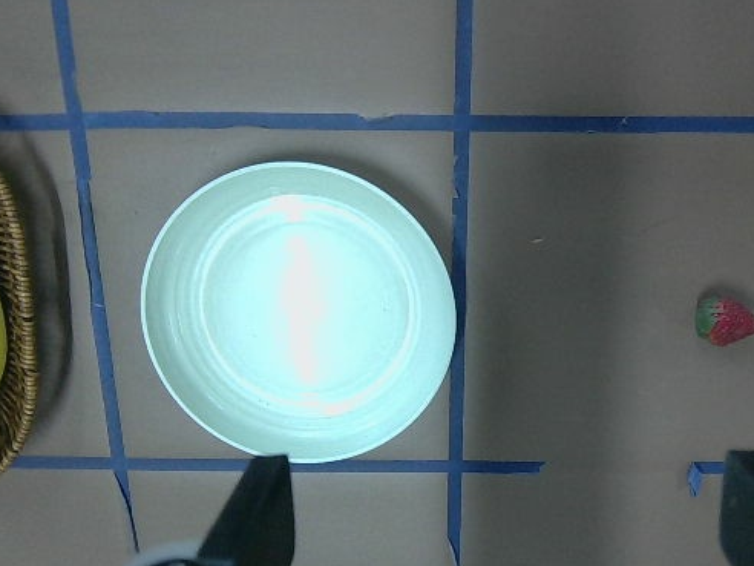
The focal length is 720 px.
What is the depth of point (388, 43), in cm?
42.7
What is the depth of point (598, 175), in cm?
44.9
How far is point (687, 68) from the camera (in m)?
0.431
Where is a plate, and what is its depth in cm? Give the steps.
Position in the image: (299, 301)
Endpoints: (141, 312), (454, 312)
Size in pixels = 454 - 141 = 313 px
True size ≈ 19.6 cm
Distance from the camera = focal length × true size / size in pixels = 720 × 19.6 / 313 = 45.1 cm
